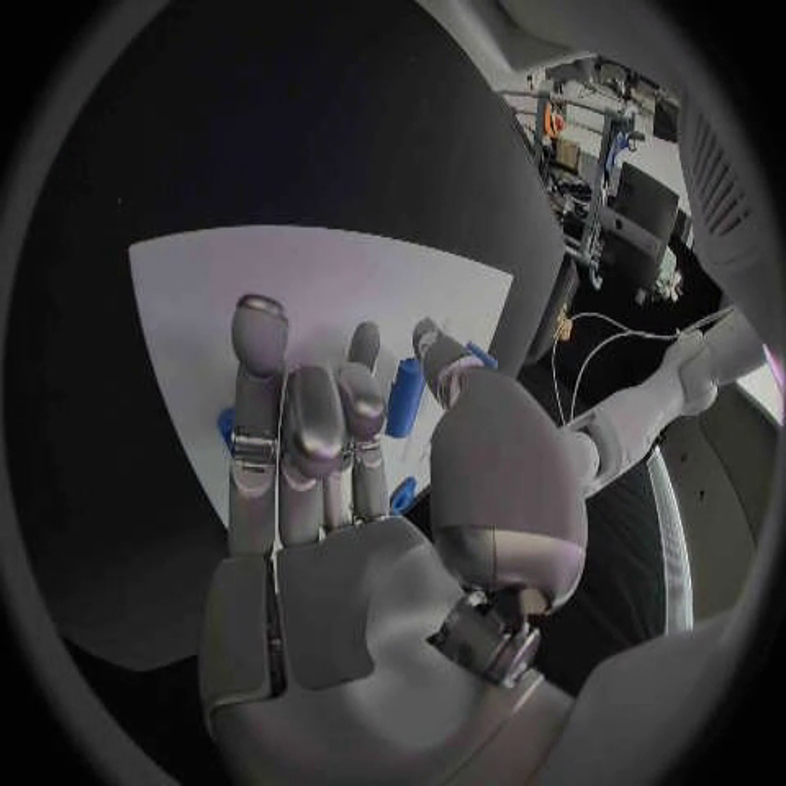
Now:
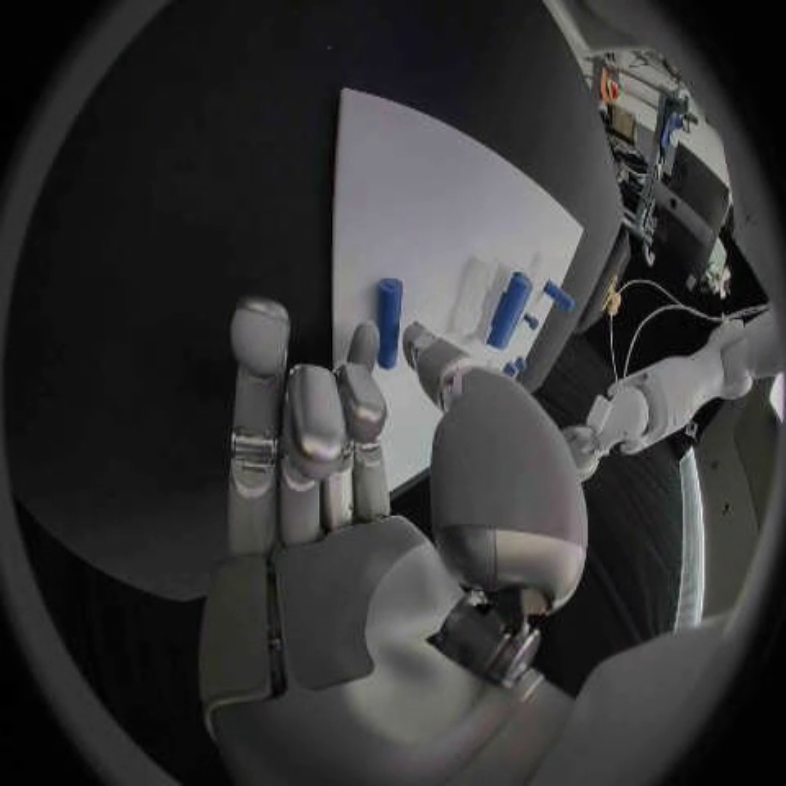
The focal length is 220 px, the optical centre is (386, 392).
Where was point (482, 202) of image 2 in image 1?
[342, 292]
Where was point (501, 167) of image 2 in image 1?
[367, 243]
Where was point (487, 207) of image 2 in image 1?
[351, 295]
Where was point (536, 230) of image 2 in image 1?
[440, 296]
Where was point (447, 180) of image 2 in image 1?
[282, 287]
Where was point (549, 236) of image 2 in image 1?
[463, 296]
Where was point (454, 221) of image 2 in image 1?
[303, 328]
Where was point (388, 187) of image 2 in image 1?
[205, 323]
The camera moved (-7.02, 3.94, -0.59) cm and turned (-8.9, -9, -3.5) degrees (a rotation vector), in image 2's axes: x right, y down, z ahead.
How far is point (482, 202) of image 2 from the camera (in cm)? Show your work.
Match in image 1: (342, 292)
Lens distortion: too large to triangulate
Estimated depth: about 12.4 cm
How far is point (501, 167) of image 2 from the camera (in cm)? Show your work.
Match in image 1: (367, 243)
Lens distortion: too large to triangulate
Estimated depth: about 11.2 cm
